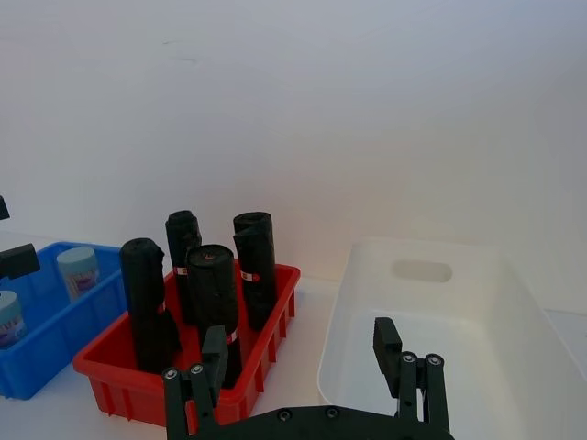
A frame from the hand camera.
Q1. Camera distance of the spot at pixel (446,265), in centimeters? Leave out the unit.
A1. 48.2

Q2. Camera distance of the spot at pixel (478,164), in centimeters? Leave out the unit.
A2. 48.2

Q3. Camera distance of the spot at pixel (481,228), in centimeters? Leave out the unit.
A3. 51.1

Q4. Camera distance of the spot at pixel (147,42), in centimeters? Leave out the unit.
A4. 55.3

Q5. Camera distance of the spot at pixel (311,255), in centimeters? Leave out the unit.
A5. 61.0

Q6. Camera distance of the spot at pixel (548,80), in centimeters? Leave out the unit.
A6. 42.6

